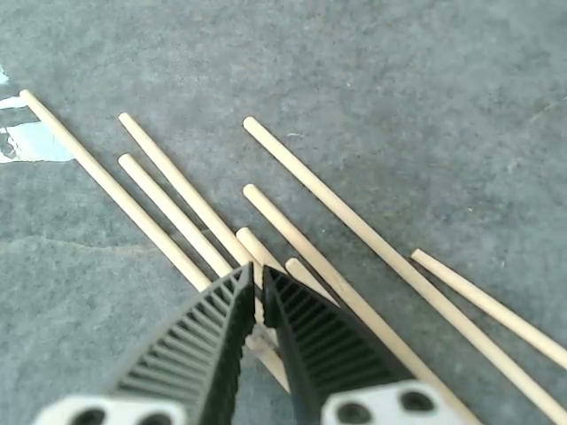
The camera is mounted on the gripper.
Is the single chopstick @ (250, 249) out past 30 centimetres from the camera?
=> No
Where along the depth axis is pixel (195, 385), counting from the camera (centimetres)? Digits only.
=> 7.9
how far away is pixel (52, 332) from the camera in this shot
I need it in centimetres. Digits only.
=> 13.9
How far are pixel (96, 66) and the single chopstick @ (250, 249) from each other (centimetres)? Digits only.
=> 10.1
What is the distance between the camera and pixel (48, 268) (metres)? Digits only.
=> 0.145
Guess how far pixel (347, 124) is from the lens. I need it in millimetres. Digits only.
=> 163
